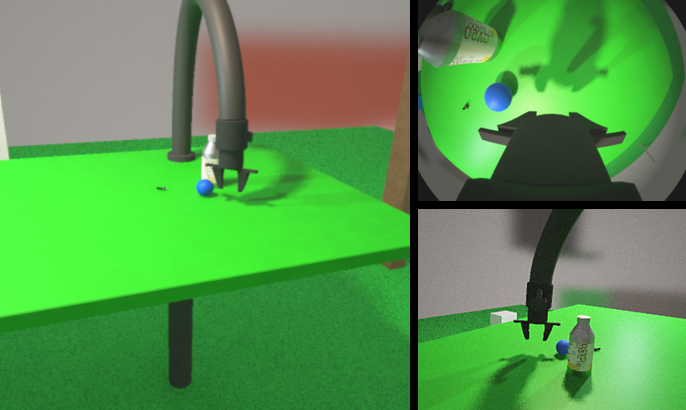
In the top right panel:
> what depth is the surface at (526, 108) at
(in m)
0.152 meters.
> How much distance separates the camera from the surface at (604, 73)? (in m)
0.133 meters.
> Which sits in front relative to the camera, the bolt seen at (465, 107) or the ball seen at (498, 96)?
The ball.
> Can you tell how far the surface at (521, 113) is from the camera? (in m)
0.155 meters.
> Tell me: the surface at (644, 112) or the surface at (516, 2), which is nearer the camera?
The surface at (516, 2).
> Give me the direct distance from the ball seen at (498, 96) to the bolt seen at (465, 107). (in m)
0.122 meters.
> From the viewpoint of this shot, is the surface at (598, 31) under 0.06 meters away?
No.
> Estimate the camera's range to the surface at (611, 151). (in m)
0.210 meters.
